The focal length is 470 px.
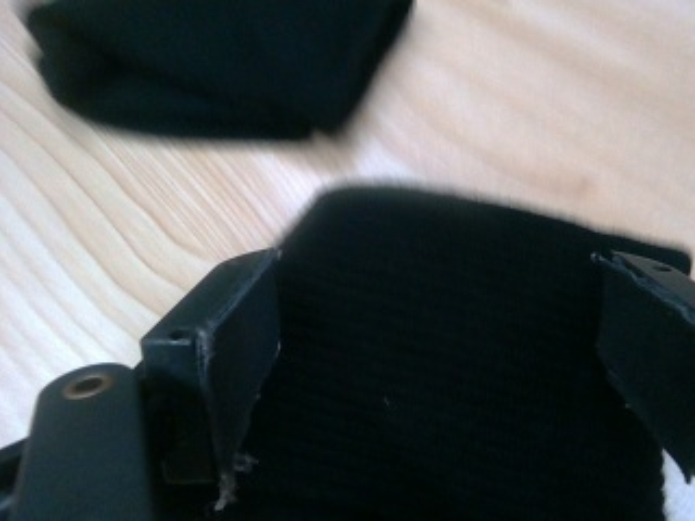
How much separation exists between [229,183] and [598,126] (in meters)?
0.121

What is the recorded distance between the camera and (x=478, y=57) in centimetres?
16.8

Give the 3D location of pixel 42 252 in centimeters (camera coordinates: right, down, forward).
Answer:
(-8.7, -0.2, 14.3)

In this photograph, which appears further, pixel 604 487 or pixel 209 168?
pixel 209 168

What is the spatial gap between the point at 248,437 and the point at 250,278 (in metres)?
0.032

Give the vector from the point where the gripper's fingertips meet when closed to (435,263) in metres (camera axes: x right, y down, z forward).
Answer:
(0.002, -0.006, 0.000)

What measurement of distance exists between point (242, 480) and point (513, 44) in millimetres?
167

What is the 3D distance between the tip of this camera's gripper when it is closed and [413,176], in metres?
0.047

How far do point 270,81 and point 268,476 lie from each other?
0.365 ft

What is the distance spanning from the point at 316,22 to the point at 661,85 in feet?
0.399

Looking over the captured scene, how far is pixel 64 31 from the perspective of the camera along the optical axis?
149mm

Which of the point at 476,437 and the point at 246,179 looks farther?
the point at 246,179

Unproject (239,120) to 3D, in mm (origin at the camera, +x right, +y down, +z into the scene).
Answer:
(-33, -44, 152)

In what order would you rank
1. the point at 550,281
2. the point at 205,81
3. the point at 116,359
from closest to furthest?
the point at 550,281
the point at 116,359
the point at 205,81

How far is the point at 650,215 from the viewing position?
0.132 metres

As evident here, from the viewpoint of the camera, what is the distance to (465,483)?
0.283ft

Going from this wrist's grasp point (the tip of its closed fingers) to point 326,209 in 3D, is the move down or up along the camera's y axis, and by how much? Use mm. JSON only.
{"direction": "up", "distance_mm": 20}

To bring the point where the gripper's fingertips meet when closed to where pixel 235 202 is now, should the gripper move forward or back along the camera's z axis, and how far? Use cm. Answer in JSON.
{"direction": "forward", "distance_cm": 3.5}

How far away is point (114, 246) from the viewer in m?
0.142

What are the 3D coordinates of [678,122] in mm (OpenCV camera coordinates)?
(111, -46, 148)

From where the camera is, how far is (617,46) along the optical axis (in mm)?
167

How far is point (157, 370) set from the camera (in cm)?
6.6

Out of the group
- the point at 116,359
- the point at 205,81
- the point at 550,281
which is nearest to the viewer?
the point at 550,281

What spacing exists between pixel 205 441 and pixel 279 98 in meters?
0.107

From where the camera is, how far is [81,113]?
0.164 m

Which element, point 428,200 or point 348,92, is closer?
point 428,200

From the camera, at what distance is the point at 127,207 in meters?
0.148
